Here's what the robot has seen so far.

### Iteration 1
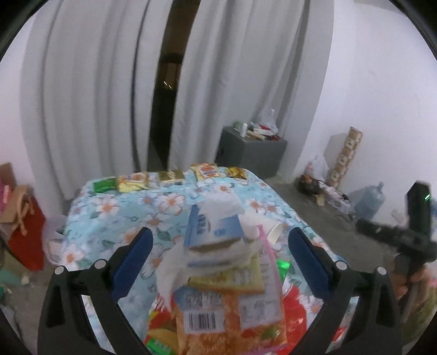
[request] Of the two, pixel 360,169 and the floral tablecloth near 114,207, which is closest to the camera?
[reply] The floral tablecloth near 114,207
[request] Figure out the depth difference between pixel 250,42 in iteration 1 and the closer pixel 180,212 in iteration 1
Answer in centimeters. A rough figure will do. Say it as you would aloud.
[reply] Sixty-six centimetres

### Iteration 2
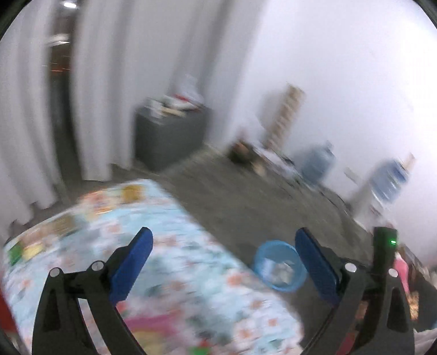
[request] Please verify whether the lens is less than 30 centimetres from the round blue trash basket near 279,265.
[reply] No
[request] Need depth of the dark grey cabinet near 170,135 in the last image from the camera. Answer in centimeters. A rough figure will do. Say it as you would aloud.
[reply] One hundred sixteen centimetres

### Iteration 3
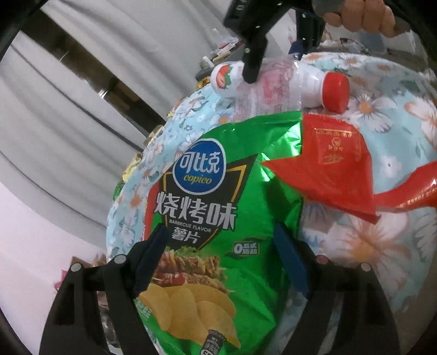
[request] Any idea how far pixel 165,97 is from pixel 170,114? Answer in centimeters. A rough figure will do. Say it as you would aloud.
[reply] Seventy-one centimetres
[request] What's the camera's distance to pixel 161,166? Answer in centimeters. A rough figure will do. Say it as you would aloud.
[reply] Twenty-nine centimetres

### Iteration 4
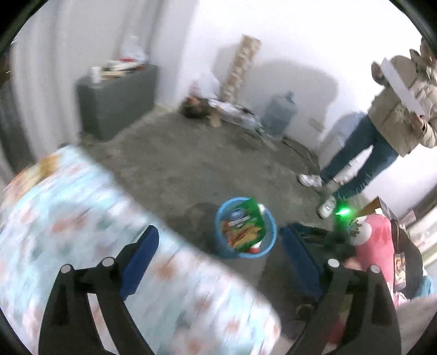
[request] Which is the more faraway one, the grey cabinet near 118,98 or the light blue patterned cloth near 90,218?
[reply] The grey cabinet
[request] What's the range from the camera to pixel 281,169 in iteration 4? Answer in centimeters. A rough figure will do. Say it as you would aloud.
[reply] One hundred twenty-three centimetres
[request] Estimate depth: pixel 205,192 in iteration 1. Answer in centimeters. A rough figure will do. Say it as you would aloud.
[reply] Forty-five centimetres
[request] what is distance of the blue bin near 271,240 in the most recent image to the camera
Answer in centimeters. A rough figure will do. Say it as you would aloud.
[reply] Fifty-nine centimetres
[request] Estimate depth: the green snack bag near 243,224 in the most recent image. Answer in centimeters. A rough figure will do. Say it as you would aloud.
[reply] Fifty-eight centimetres
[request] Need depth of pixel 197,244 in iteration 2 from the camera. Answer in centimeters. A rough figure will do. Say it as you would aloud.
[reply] Thirty-nine centimetres
